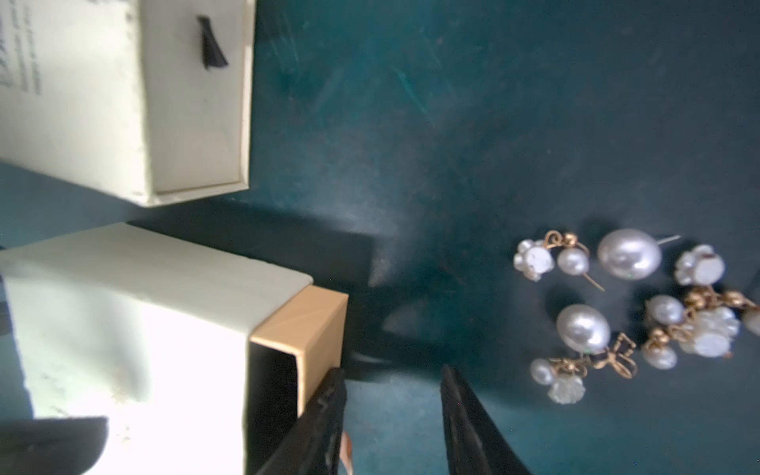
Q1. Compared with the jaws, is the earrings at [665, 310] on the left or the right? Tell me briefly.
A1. Relative to my fingers, the earrings at [665, 310] is on my right.

